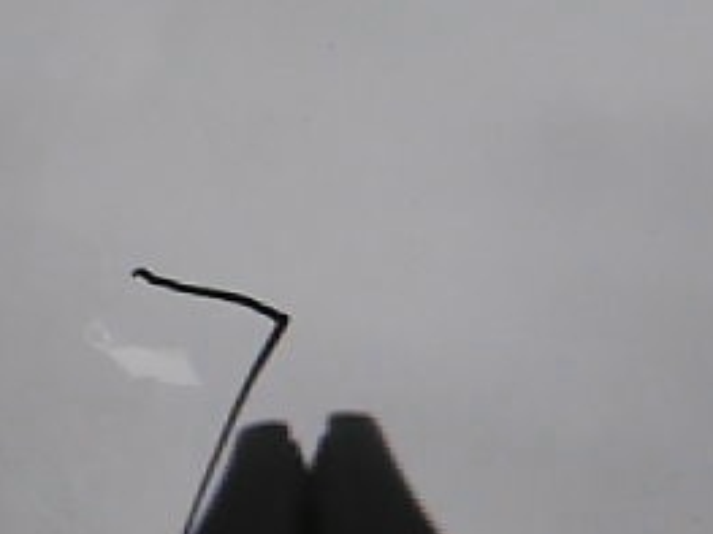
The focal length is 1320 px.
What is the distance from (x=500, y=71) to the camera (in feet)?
1.113

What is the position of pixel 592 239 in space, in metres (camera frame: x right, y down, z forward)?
(0.058, -0.007, 0.327)

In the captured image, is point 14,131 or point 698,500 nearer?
point 698,500

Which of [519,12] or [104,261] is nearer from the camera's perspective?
[519,12]

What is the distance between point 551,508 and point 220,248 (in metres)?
0.112

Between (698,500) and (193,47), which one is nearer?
(698,500)

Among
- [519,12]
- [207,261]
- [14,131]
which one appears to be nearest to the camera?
[519,12]

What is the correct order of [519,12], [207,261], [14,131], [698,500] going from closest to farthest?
[698,500], [519,12], [207,261], [14,131]

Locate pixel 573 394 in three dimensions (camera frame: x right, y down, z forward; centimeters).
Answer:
(5.2, 3.0, 32.7)

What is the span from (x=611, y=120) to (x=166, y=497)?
0.514 feet

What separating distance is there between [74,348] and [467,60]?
0.140 m

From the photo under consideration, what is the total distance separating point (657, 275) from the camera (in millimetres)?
321

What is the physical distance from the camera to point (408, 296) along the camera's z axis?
345 mm

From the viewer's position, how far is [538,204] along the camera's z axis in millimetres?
333

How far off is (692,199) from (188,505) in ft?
0.512

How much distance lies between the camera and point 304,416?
0.354m

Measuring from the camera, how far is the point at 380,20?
353mm

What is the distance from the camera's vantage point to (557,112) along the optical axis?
333 millimetres

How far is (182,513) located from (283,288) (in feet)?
0.220

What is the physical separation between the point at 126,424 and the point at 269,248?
0.065 meters

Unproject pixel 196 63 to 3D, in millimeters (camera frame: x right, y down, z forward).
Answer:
(-46, -58, 374)

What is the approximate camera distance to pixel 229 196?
0.367m

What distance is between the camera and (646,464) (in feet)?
1.048
